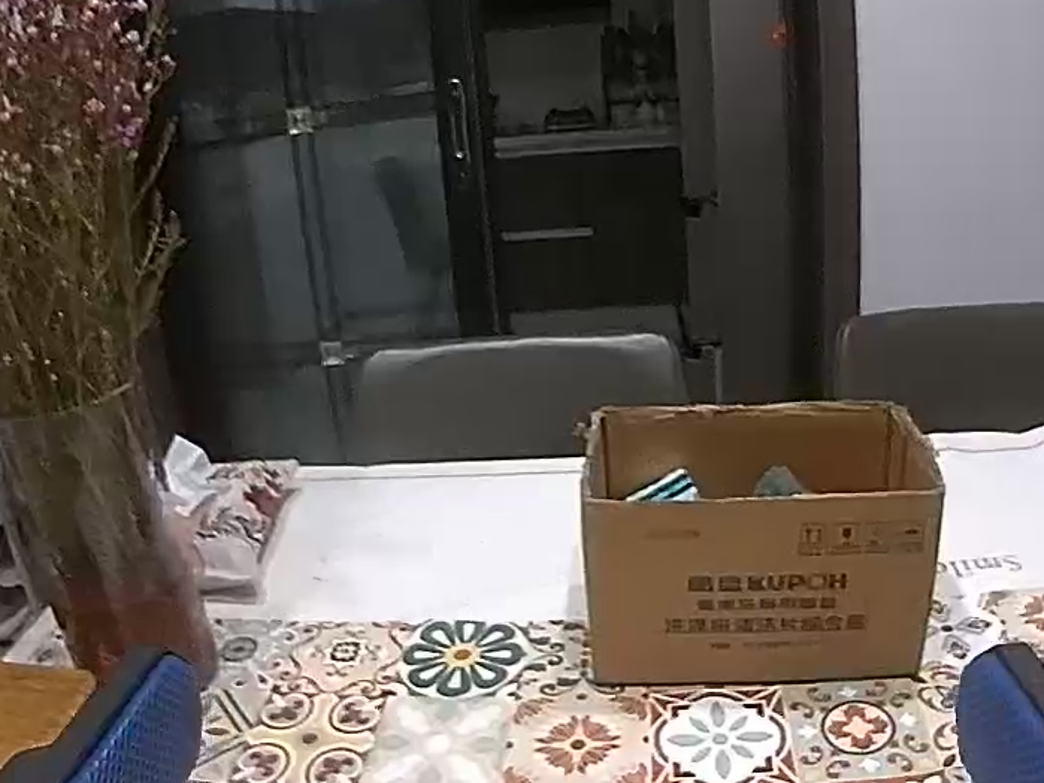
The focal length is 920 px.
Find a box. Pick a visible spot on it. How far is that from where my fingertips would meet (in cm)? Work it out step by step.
Where the fingertips would meet: at (576, 629), depth ~ 13.1 cm
Box: at (816, 585), depth ~ 57.0 cm
Forward = object depth - fingertip depth = 57.0 - 13.1 = 43.9 cm
Right of the fingertips ~ 15.4 cm
Down from the fingertips ~ 9.1 cm
Distance = sqrt(forward**2 + right**2 + down**2) = sqrt(43.9**2 + 15.4**2 + 9.1**2) = 47.4 cm
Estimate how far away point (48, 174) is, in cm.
47.5
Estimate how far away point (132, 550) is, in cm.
58.5
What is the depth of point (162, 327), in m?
1.953
